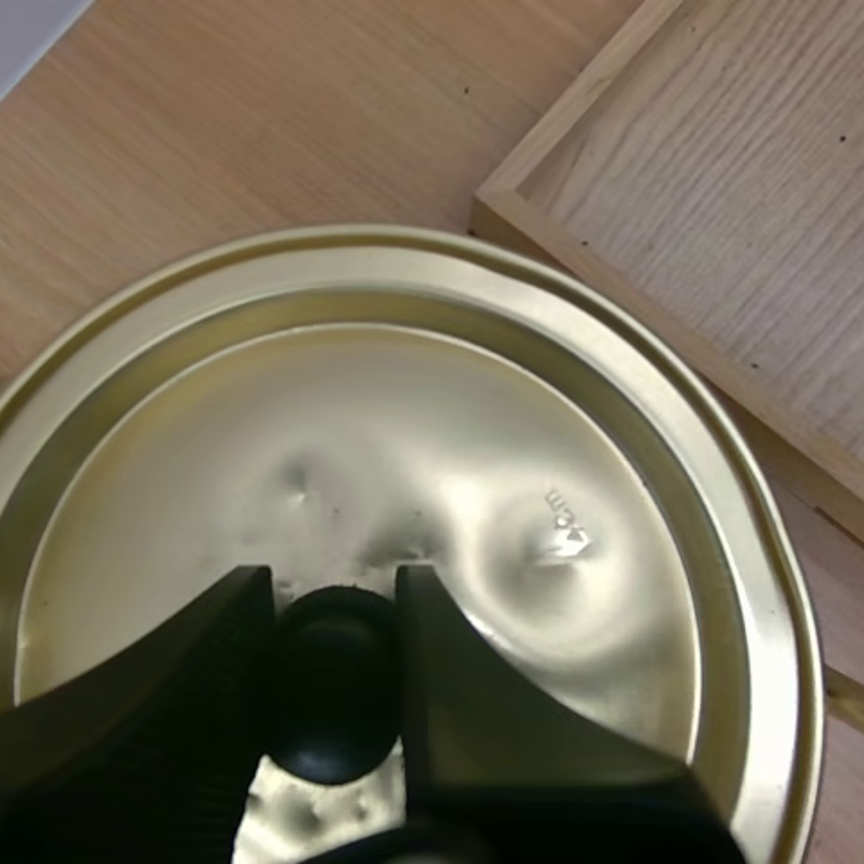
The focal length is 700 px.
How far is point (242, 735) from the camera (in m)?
0.107
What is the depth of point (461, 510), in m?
0.138
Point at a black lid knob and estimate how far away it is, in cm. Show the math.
Location: (332, 692)
Endpoints: (333, 587), (333, 785)
Size in pixels = 785 - 587 = 198 px
Physical size ~ 3.2 cm
Distance = focal length * physical size / size in pixels = 700 * 3.2 / 198 = 11.3 cm
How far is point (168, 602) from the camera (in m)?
0.140
